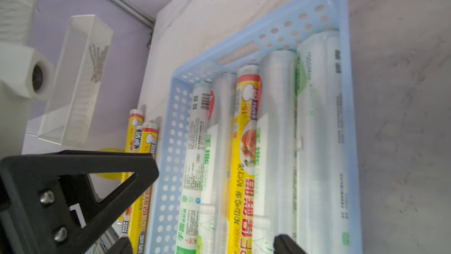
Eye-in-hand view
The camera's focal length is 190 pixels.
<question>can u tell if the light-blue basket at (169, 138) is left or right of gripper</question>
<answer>Left.</answer>
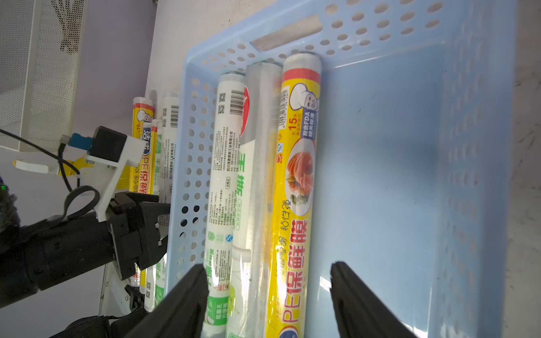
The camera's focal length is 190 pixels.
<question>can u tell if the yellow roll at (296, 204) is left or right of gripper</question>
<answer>Right.</answer>
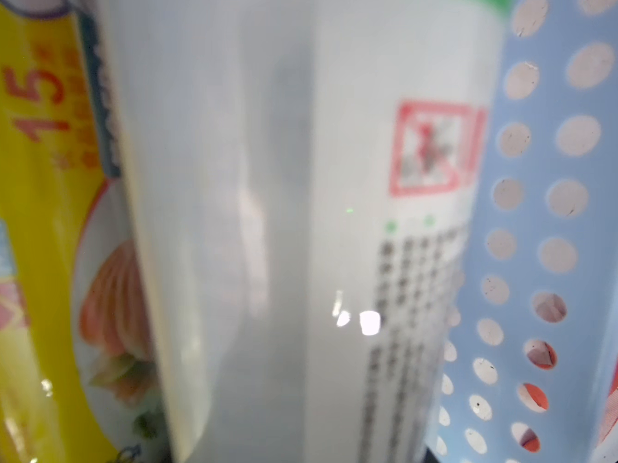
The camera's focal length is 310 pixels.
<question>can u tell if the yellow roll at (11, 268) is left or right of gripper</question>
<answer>Left.</answer>
